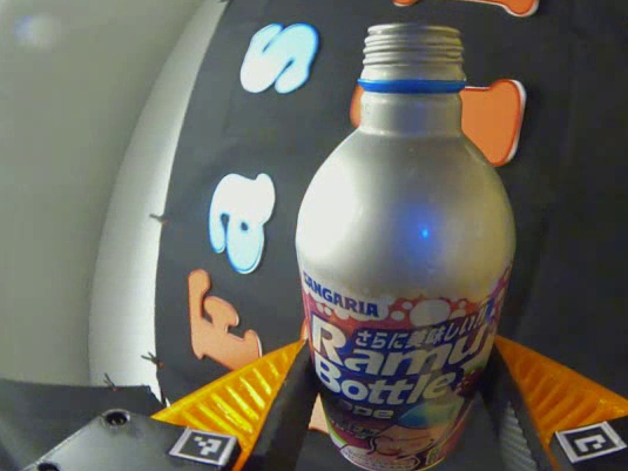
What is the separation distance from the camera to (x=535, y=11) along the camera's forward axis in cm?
38.7

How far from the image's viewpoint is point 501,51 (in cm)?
44.0

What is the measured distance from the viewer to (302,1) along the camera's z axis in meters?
0.655

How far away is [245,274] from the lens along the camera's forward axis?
70.2 centimetres

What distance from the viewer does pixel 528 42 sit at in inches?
16.15

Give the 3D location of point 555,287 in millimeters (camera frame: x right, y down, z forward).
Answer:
(298, 86, 400)

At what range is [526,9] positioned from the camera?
0.395 metres

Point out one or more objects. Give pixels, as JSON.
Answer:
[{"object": "water bottle", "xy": [406, 257]}]

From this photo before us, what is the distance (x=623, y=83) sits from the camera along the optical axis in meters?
0.333

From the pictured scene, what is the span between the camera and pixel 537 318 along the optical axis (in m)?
0.411
